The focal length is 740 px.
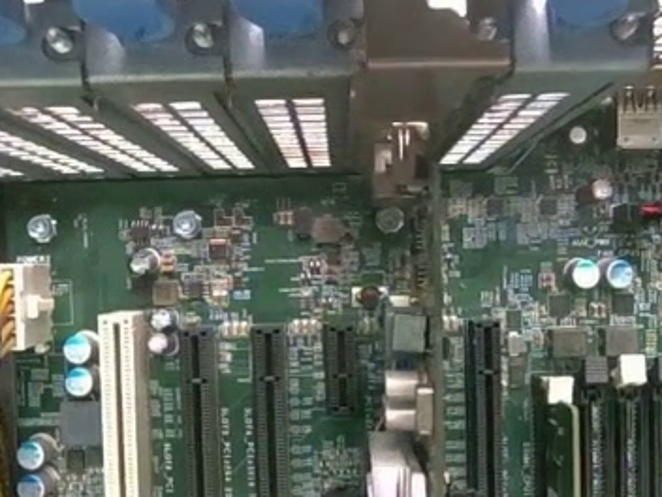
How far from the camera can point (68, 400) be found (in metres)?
0.213

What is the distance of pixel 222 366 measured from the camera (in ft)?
0.706

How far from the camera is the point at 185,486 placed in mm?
213

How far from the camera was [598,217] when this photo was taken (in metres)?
0.215

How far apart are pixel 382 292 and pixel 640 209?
7.5cm

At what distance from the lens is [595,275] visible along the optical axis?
0.207 m

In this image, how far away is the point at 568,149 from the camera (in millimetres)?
215

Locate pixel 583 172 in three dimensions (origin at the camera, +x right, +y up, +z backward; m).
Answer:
(0.074, 0.022, -0.215)

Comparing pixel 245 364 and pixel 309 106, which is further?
pixel 245 364

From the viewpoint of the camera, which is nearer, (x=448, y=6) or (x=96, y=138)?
(x=448, y=6)

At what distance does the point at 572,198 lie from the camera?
21.5 cm

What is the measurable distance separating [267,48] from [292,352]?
0.401ft

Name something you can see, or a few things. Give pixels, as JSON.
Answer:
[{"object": "gpu", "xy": [403, 464]}]

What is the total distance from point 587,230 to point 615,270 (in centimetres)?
1.4

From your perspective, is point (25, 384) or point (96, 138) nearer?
point (96, 138)

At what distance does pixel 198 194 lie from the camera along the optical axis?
8.55 inches

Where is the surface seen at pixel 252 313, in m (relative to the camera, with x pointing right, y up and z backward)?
(-0.022, -0.019, -0.216)

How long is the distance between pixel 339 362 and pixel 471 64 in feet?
0.374
